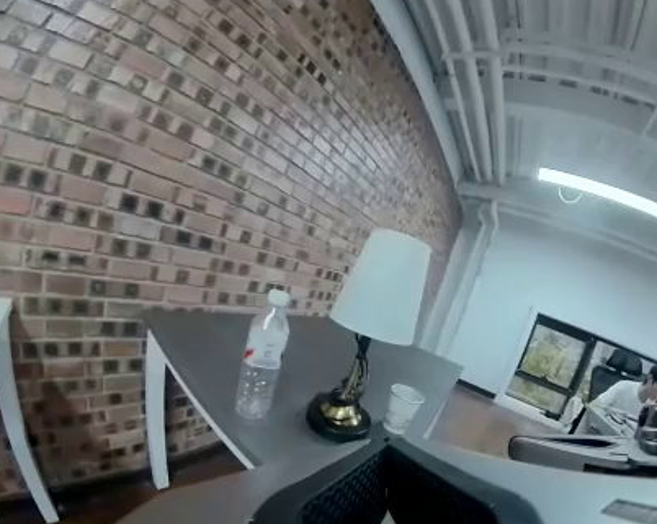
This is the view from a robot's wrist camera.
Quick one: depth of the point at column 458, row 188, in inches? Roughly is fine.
103

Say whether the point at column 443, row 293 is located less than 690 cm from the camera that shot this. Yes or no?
Yes.

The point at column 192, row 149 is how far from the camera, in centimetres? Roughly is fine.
72

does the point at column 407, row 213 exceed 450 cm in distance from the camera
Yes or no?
No.

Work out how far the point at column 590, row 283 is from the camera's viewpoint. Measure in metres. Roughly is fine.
2.06

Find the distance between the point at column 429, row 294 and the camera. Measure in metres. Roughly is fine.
2.85

